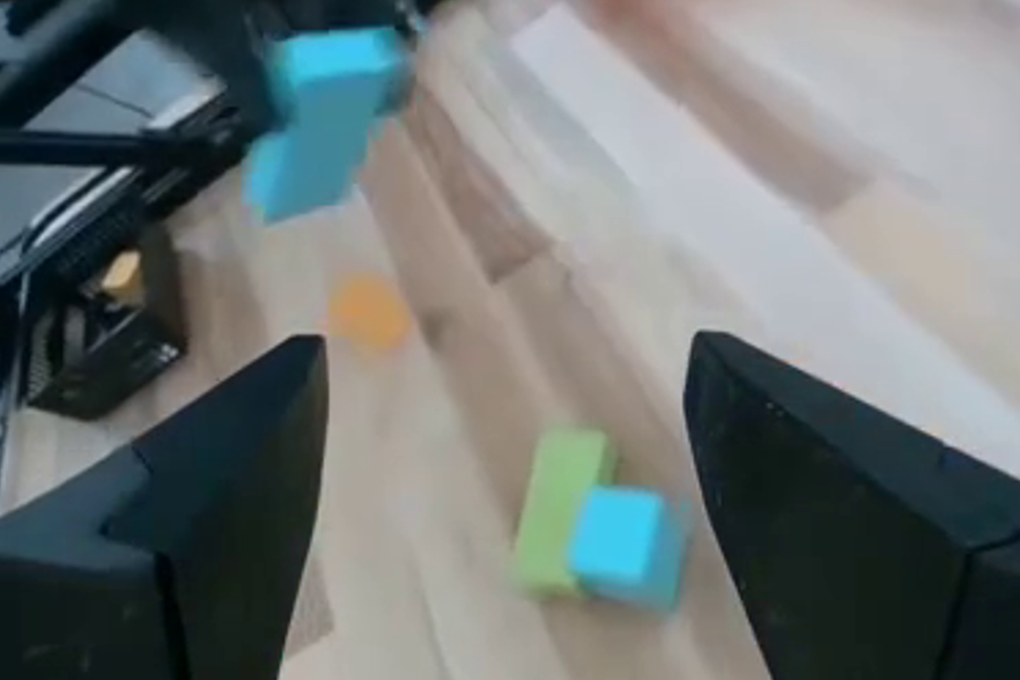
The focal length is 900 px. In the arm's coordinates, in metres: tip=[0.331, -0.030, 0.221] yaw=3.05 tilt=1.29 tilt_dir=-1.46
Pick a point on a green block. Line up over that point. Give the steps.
Green block: at (571, 459)
Where the gripper would land: below the picture
Gap right in the picture: about -0.084 m
Gap up in the picture: about 0.135 m
Picture right, in the arm's axes = (cos(yaw), sin(yaw)) = (cos(3.05), sin(3.05)) = (-0.996, 0.091)
Picture up, in the arm's axes = (-sin(yaw), cos(yaw)) = (-0.091, -0.996)
Move = gap right * picture right + gap up * picture up = -0.084 * (-0.996, 0.091) + 0.135 * (-0.091, -0.996) = (0.071, -0.142) m
New position = tip + move = (0.331, -0.030) + (0.071, -0.142) = (0.402, -0.172) m
Distance to move = sqrt(0.071^2 + (-0.142)^2) = 0.159 m
Lined up to begin with (within 0.02 m)? 0.159 >= 0.02, so no
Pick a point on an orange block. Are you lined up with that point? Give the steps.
Orange block: at (371, 316)
Where the gripper would land: below the picture
Gap right in the picture: about -0.190 m
Gap up in the picture: about 0.269 m
Picture right, in the arm's axes = (cos(yaw), sin(yaw)) = (cos(3.05), sin(3.05)) = (-0.996, 0.091)
Picture up, in the arm's axes = (-sin(yaw), cos(yaw)) = (-0.091, -0.996)
Move = gap right * picture right + gap up * picture up = -0.190 * (-0.996, 0.091) + 0.269 * (-0.091, -0.996) = (0.165, -0.285) m
New position = tip + move = (0.331, -0.030) + (0.165, -0.285) = (0.496, -0.315) m
Distance to move = sqrt(0.165^2 + (-0.285)^2) = 0.329 m
Lined up (within 0.02 m)? 0.329 >= 0.02, so no
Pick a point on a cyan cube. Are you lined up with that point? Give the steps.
Cyan cube: at (626, 547)
Where the gripper would land: below the picture
Gap right in the picture: about -0.063 m
Gap up in the picture: about 0.087 m
Picture right, in the arm's axes = (cos(yaw), sin(yaw)) = (cos(3.05), sin(3.05)) = (-0.996, 0.091)
Picture up, in the arm's axes = (-sin(yaw), cos(yaw)) = (-0.091, -0.996)
Move = gap right * picture right + gap up * picture up = -0.063 * (-0.996, 0.091) + 0.087 * (-0.091, -0.996) = (0.055, -0.092) m
New position = tip + move = (0.331, -0.030) + (0.055, -0.092) = (0.386, -0.122) m
Distance to move = sqrt(0.055^2 + (-0.092)^2) = 0.107 m
Lined up (within 0.02 m)? 0.107 >= 0.02, so no
